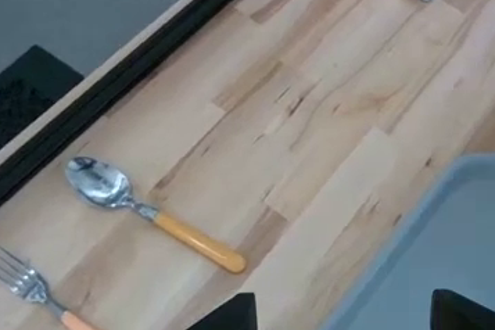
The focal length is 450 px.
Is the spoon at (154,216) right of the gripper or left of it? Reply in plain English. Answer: From the hand's current position, the spoon at (154,216) is to the left.
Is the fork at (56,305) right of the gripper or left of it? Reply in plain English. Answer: From the hand's current position, the fork at (56,305) is to the left.
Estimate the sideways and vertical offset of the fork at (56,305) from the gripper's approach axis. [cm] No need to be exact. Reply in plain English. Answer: The in-plane displacement from the gripper axis to the fork at (56,305) amounts to 23 cm left and 14 cm down.
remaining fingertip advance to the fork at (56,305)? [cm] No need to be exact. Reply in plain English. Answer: Depth-wise, along the approach, the fork at (56,305) lies in front of the fingers by 26 cm.
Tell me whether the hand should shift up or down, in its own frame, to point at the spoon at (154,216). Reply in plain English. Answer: For pointing at the spoon at (154,216), the required vertical shift in the gripper's frame is down.
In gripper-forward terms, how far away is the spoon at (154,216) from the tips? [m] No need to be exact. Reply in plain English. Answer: Along where the gripper points, the separation between its tips and the spoon at (154,216) is 0.32 m.
